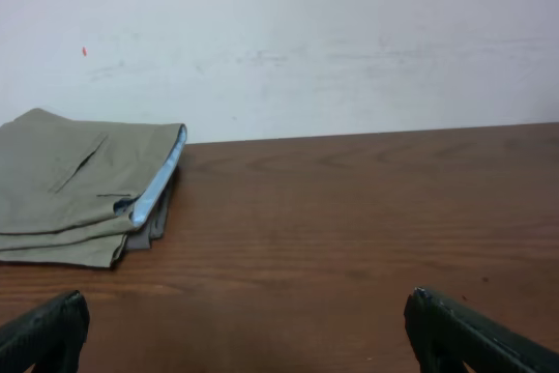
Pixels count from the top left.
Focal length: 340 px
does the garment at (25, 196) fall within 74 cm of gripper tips yes
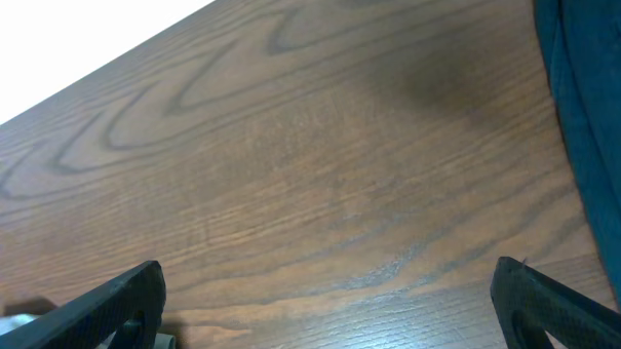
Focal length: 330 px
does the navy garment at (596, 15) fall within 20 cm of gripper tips no
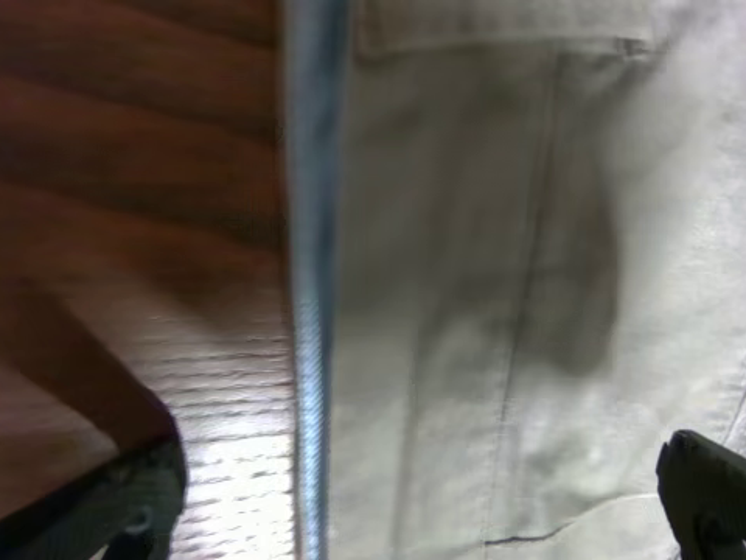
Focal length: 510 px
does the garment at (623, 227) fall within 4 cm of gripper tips no
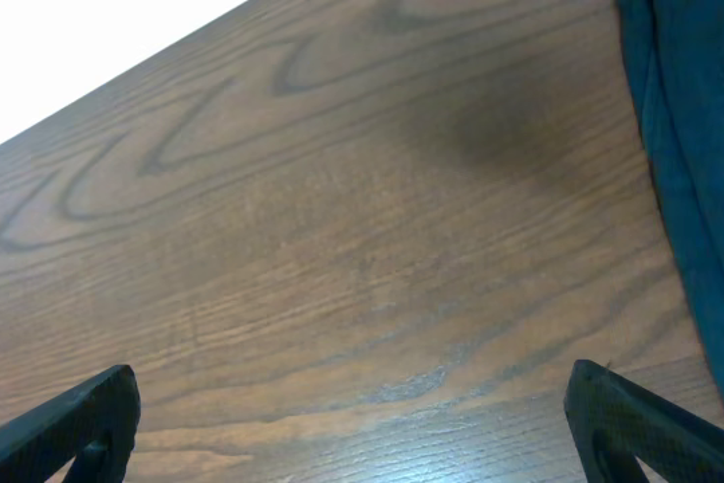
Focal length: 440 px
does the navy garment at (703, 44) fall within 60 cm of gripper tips yes
